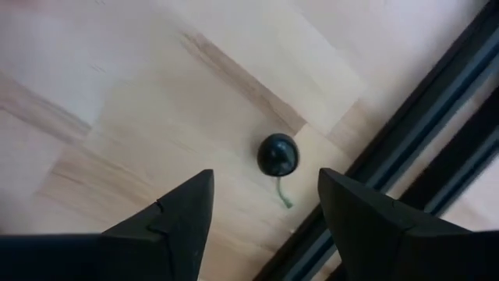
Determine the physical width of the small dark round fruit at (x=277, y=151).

approx. 2.4 centimeters

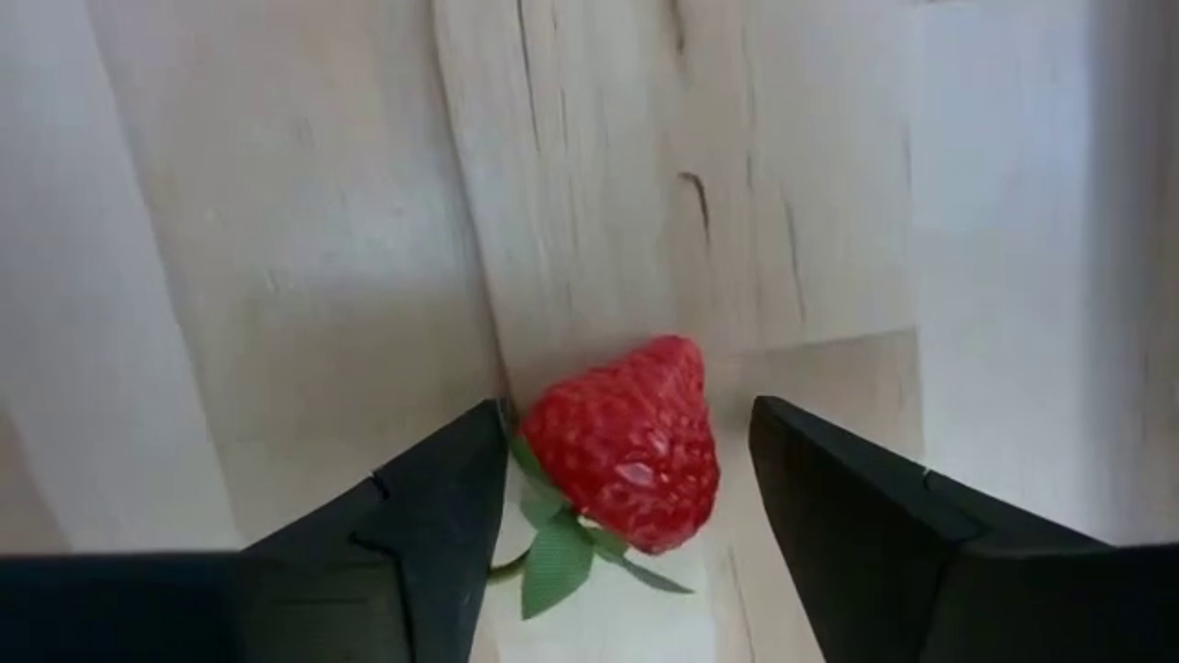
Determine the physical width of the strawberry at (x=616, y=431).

approx. 2.7 centimeters

